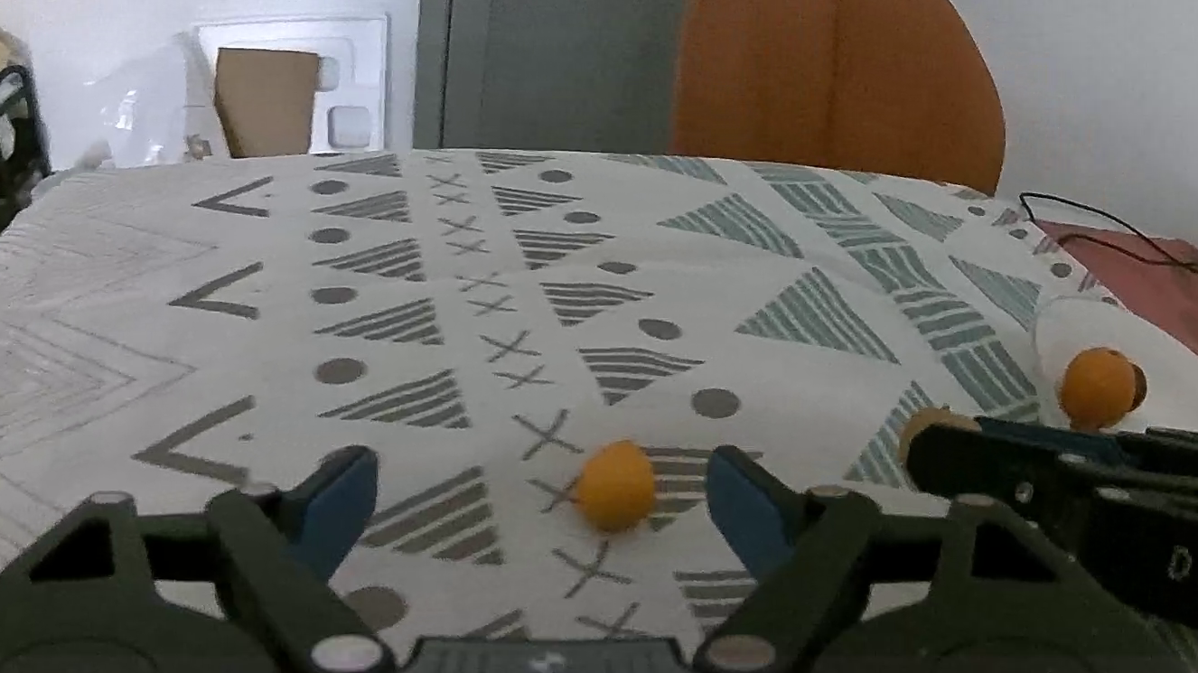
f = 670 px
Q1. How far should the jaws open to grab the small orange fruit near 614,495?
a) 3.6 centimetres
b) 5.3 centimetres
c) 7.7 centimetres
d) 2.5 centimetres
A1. d) 2.5 centimetres

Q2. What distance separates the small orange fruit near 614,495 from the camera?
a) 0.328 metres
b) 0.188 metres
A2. b) 0.188 metres

